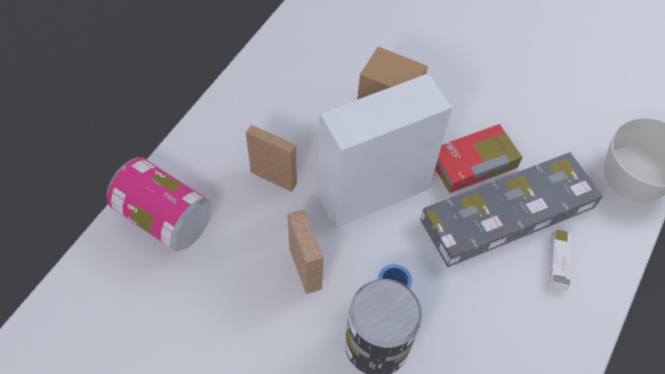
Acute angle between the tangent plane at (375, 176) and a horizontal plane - 90°
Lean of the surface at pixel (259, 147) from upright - 0°
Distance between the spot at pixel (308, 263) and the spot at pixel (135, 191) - 228mm
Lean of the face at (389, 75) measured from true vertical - 90°
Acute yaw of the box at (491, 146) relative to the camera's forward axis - 63°
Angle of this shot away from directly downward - 32°
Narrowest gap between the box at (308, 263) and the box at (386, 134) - 44mm
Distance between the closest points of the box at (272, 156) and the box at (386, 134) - 32mm
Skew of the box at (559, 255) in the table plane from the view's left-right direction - 78°
